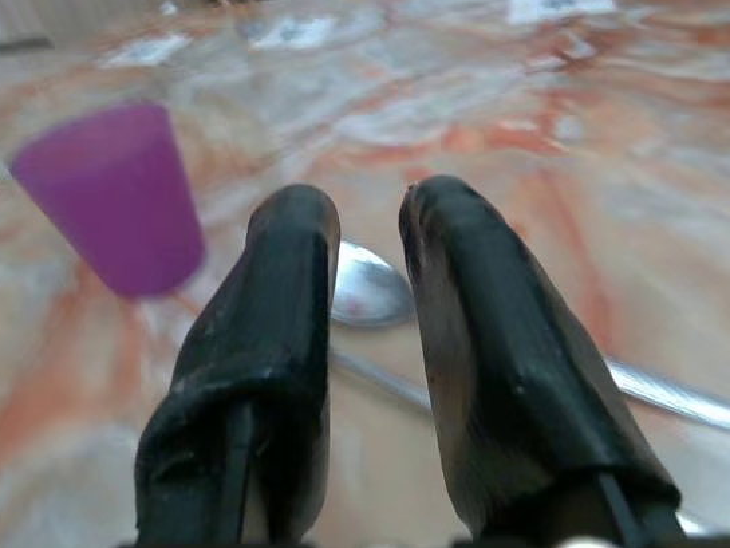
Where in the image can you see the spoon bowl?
[369, 287]

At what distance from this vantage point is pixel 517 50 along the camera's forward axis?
18.51 inches

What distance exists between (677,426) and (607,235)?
0.350 ft

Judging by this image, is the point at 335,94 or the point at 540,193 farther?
the point at 335,94

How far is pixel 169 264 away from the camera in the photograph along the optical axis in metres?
0.268

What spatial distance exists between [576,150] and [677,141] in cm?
5.7

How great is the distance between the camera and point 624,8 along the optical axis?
0.511 meters

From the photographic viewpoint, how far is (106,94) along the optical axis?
582 millimetres

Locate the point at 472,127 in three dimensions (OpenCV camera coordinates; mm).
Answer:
(73, -101, 368)

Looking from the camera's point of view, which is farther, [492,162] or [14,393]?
[492,162]

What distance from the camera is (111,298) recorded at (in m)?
0.288

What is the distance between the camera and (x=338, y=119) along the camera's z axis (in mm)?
415

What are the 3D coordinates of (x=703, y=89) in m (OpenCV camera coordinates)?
(0.228, -0.125, 0.359)

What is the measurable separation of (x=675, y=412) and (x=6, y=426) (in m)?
0.265

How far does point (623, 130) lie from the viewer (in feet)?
1.098

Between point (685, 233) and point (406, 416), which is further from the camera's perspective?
point (685, 233)

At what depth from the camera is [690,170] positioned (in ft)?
0.954

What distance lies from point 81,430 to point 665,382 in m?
0.228

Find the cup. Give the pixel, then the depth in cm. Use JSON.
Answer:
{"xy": [114, 198], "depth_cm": 23.2}
